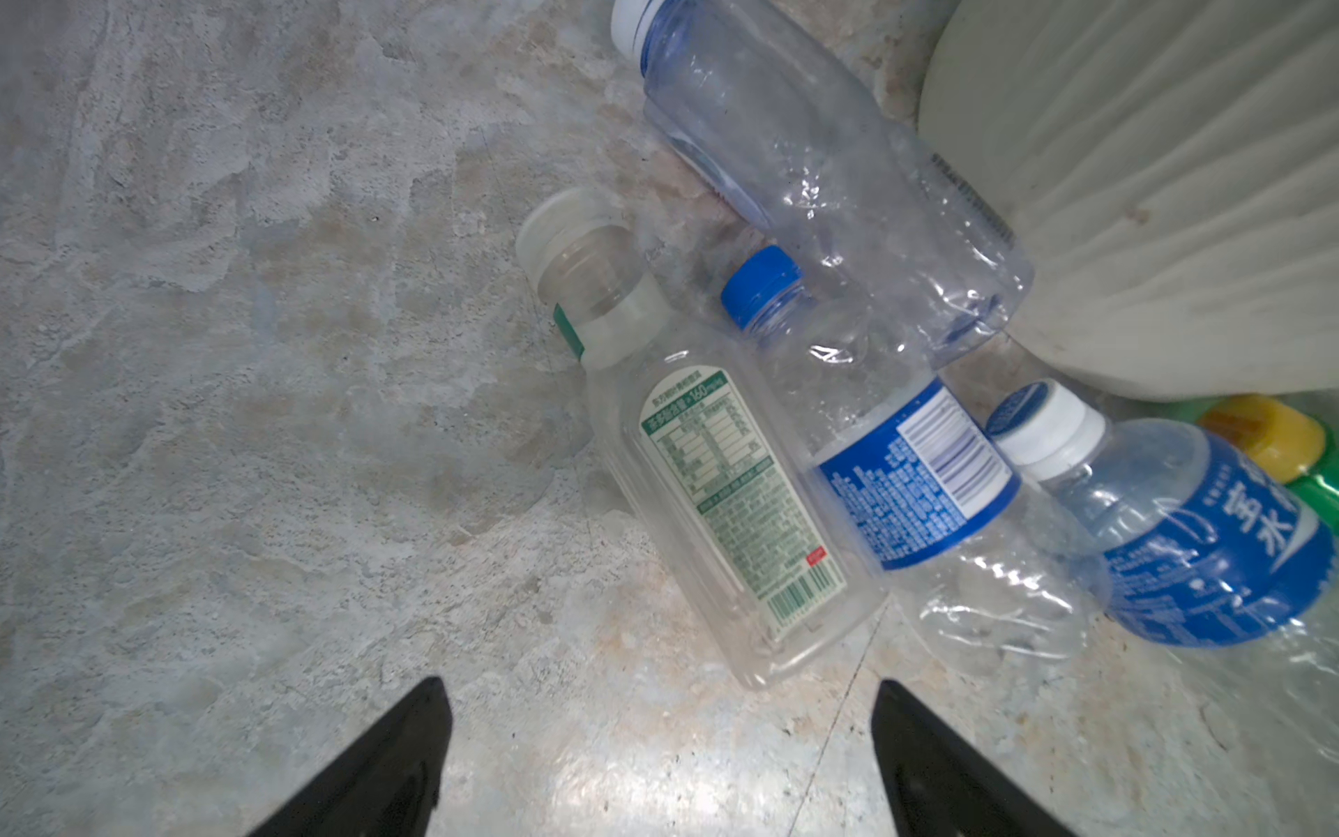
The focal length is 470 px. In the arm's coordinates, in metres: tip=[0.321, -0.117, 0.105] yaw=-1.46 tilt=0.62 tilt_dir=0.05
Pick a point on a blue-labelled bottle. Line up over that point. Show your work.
Blue-labelled bottle: pixel (983, 553)
Where the gripper would land: (645, 603)
Offset right in the image ≈ 0.103 m
Offset up in the image ≈ 0.023 m
Image right, in the arm's axes = (cos(yaw), sin(yaw)) = (cos(-1.46), sin(-1.46)) = (0.111, -0.994)
Image up, in the arm's axes = (-sin(yaw), cos(yaw)) = (0.994, 0.111)
Move = offset right * image right + offset up * image up = 0.103 * (0.111, -0.994) + 0.023 * (0.994, 0.111) = (0.034, -0.100) m
Goal = tip + move = (0.321, -0.117) + (0.034, -0.100) = (0.355, -0.217) m
Distance to move = sqrt(0.034^2 + (-0.100)^2) = 0.106 m
Already lined up (within 0.02 m)? 0.106 >= 0.02, so no
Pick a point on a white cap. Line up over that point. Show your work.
White cap: pixel (1048, 431)
Where the gripper would land: (645, 603)
Offset right in the image ≈ 0.137 m
Offset up in the image ≈ 0.060 m
Image right, in the arm's axes = (cos(yaw), sin(yaw)) = (cos(-1.46), sin(-1.46)) = (0.111, -0.994)
Image up, in the arm's axes = (-sin(yaw), cos(yaw)) = (0.994, 0.111)
Move = offset right * image right + offset up * image up = 0.137 * (0.111, -0.994) + 0.060 * (0.994, 0.111) = (0.075, -0.130) m
Goal = tip + move = (0.321, -0.117) + (0.075, -0.130) = (0.396, -0.247) m
Distance to move = sqrt(0.075^2 + (-0.130)^2) = 0.150 m
Already lined up (within 0.02 m)? 0.150 >= 0.02, so no
